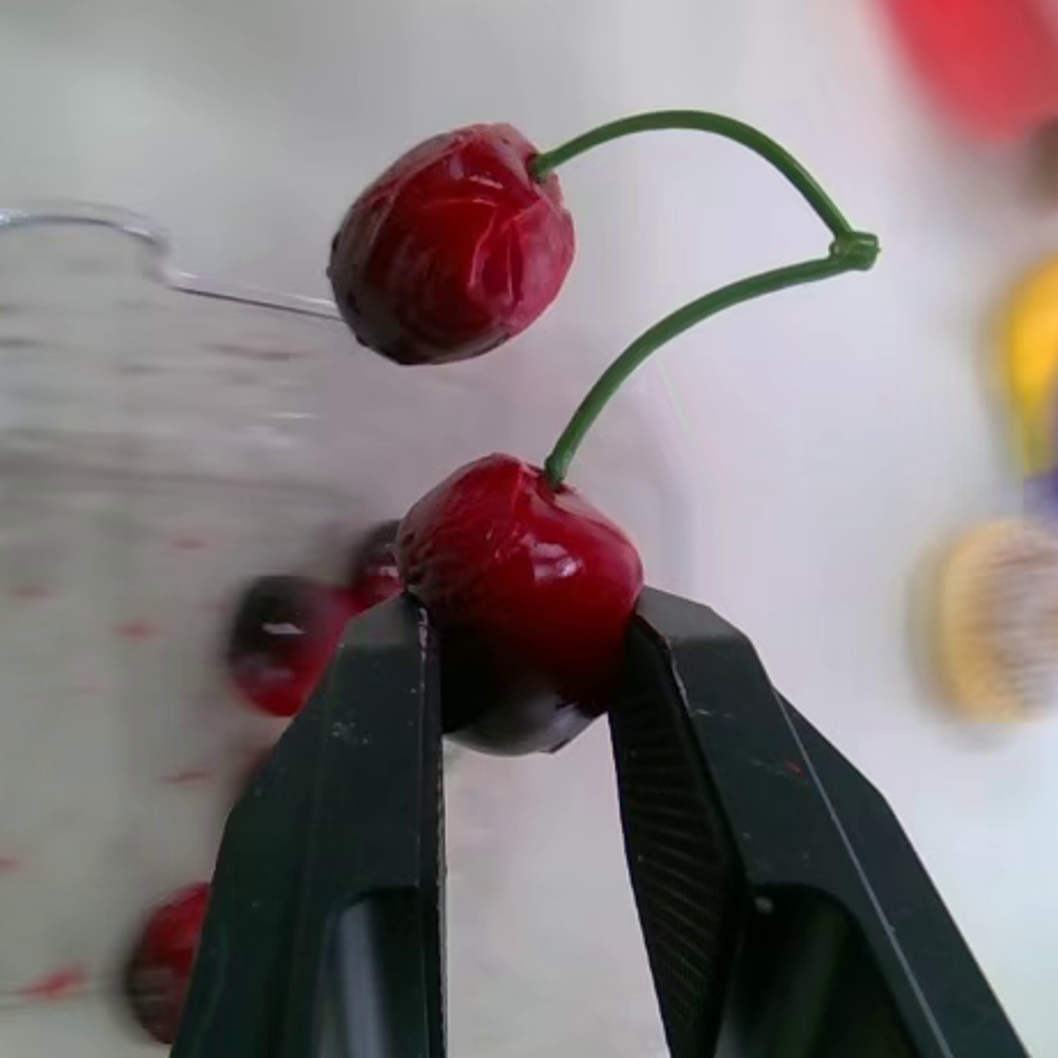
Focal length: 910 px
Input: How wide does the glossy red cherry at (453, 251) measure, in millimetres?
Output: 28 millimetres
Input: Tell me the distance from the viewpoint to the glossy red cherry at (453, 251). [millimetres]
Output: 94 millimetres
